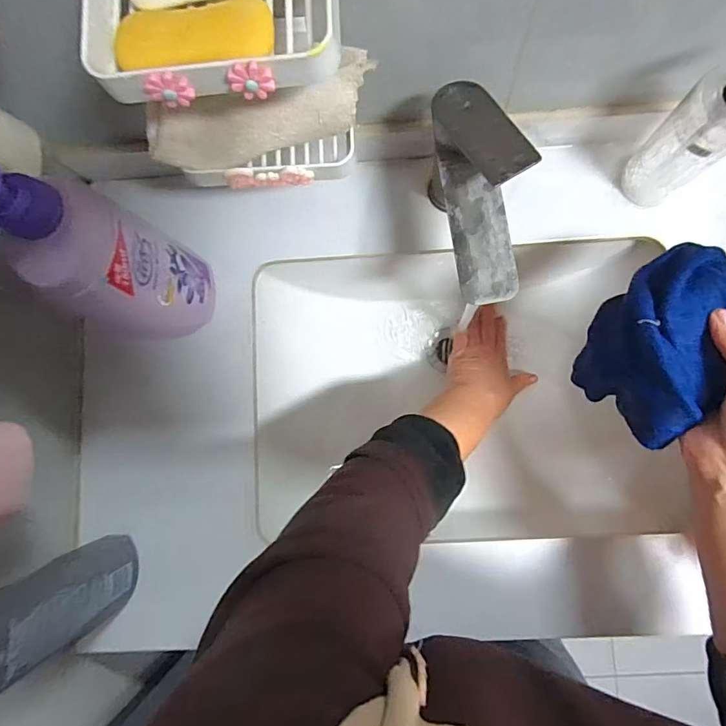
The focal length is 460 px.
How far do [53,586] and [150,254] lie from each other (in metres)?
0.270

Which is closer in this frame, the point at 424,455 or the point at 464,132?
the point at 464,132

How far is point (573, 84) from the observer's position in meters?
0.415

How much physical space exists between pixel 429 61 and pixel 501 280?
9.15 inches

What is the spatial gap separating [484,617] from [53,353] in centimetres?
49.3

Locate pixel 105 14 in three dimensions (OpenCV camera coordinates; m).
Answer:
(-0.140, -0.192, 0.254)

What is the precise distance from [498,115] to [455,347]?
0.950 feet

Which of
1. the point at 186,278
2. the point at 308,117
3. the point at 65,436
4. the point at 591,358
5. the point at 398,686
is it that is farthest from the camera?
the point at 65,436

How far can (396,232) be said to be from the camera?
0.486m

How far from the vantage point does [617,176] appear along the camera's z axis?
1.484ft

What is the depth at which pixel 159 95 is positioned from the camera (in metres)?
0.241

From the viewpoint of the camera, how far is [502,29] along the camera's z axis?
0.394 meters

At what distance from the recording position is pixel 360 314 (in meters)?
0.606

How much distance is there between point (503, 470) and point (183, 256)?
1.383ft

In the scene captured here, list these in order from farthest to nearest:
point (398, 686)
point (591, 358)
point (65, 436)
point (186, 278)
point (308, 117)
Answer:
point (65, 436) > point (186, 278) > point (591, 358) > point (308, 117) > point (398, 686)

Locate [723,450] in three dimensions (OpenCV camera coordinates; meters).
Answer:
(0.234, 0.056, 0.285)

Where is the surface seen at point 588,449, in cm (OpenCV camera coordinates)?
(26.5, 10.1, 52.7)

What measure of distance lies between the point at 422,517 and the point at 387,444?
64 millimetres

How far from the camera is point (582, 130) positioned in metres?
0.439

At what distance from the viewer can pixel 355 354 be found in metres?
0.607

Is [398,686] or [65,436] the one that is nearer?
[398,686]

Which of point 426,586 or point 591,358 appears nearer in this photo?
point 591,358

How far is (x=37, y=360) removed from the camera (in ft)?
1.520
